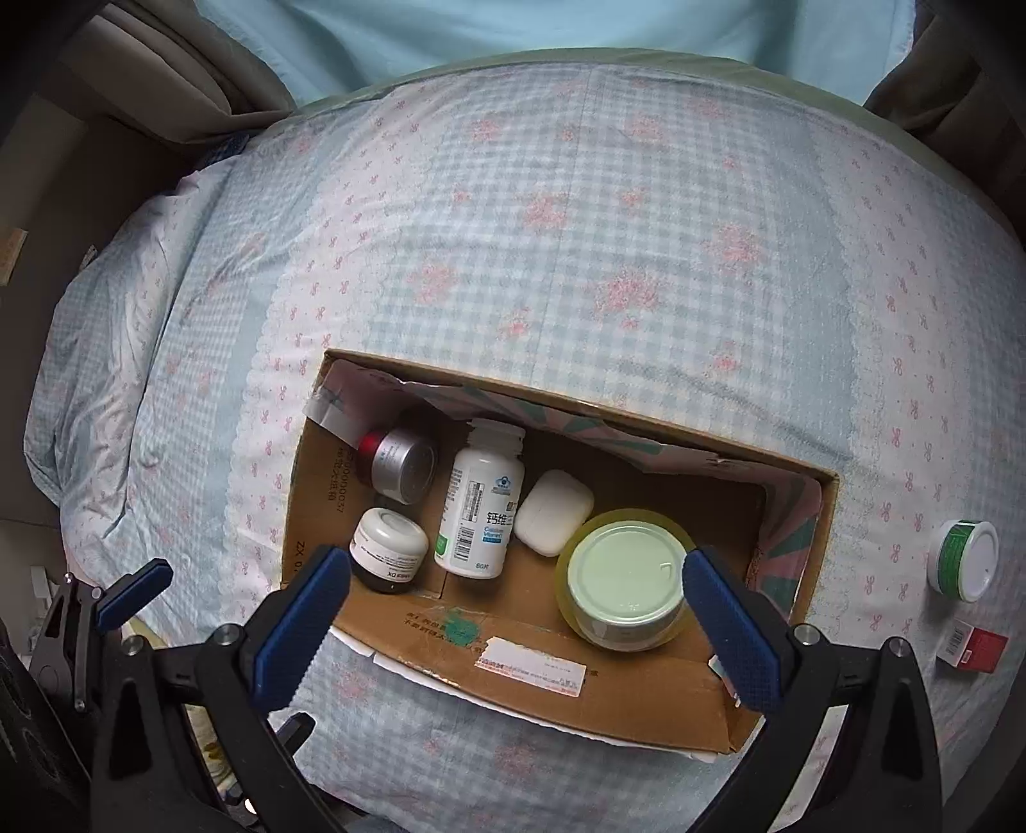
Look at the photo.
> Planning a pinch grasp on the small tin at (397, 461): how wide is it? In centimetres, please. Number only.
6.1
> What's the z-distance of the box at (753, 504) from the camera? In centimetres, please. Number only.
23.7
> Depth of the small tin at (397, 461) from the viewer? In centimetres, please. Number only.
26.4
